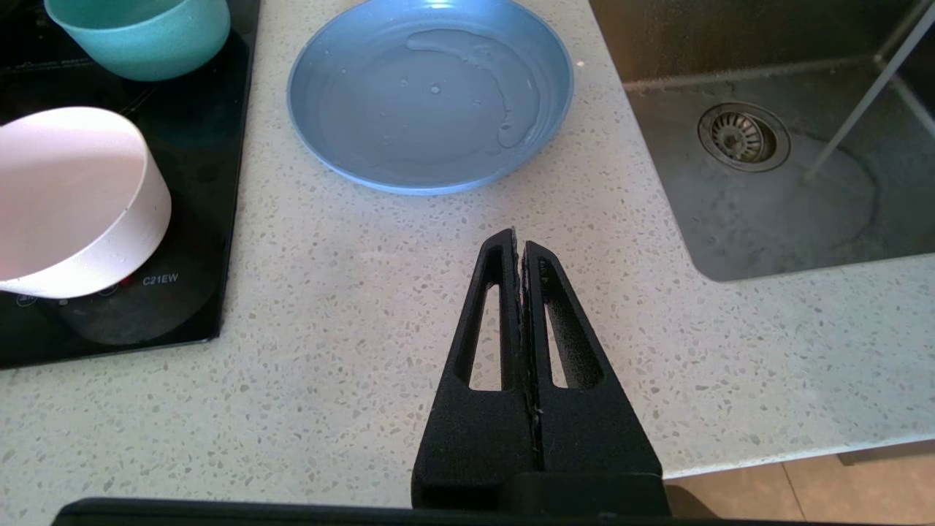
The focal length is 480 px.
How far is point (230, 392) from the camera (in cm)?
27.3
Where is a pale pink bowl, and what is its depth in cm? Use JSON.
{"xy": [73, 197], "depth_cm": 32.4}
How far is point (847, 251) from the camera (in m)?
0.55
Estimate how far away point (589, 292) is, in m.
0.29
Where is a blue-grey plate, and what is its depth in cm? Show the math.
Location: (429, 94)
Edges: (288, 97), (571, 97)
Size in pixels = 571 - 288 = 283 px
True size ≈ 20.1 cm
Depth = focal length × true size / size in pixels = 480 × 20.1 / 283 = 34.1 cm
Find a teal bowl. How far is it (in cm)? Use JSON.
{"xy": [138, 33], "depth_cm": 33.1}
